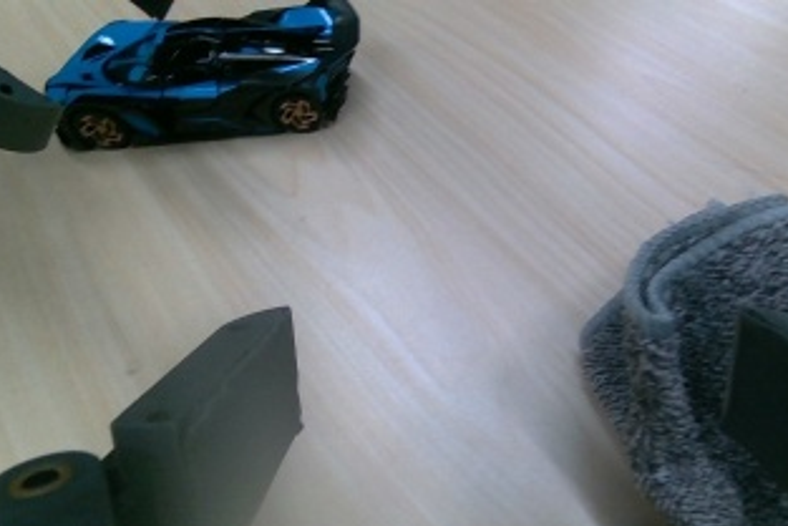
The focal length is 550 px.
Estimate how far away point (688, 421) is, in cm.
14.4
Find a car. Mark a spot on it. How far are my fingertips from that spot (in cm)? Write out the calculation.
Where the fingertips would meet: pixel (505, 333), depth: about 11.2 cm
Car: pixel (205, 79), depth: about 24.4 cm
Ahead = object depth - fingertip depth = 24.4 - 11.2 = 13.2 cm
Right of the fingertips: about -12.4 cm
Down from the fingertips: about -10.6 cm
Total distance = sqrt(ahead^2 + right^2 + down^2) = sqrt(13.2^2 + (-12.4)^2 + (-10.6)^2) = 21.0 cm
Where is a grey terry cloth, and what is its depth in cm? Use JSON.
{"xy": [751, 255], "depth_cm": 14.7}
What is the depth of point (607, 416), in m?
0.185
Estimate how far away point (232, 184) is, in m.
0.243
